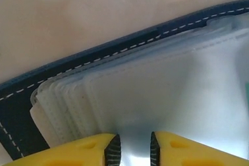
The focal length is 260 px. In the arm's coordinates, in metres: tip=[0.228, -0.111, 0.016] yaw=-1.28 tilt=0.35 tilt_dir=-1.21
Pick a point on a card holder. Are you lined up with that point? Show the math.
Card holder: pixel (55, 78)
Going straight down, the gripper lands at: (132, 143)
Offset right in the picture ≈ -0.023 m
Offset up in the picture ≈ 0.029 m
Picture right, in the arm's axes = (cos(yaw), sin(yaw)) = (cos(-1.28), sin(-1.28)) = (0.287, -0.958)
Picture up, in the arm's axes = (-sin(yaw), cos(yaw)) = (0.958, 0.287)
Move = offset right × picture right + offset up × picture up = -0.023 × (0.287, -0.958) + 0.029 × (0.958, 0.287) = (0.021, 0.030) m
New position = tip + move = (0.228, -0.111) + (0.021, 0.030) = (0.249, -0.081) m
Distance to move = √(0.021² + 0.030²) = 0.037 m
Lined up (within 0.02 m)? 0.037 ≥ 0.02, so no
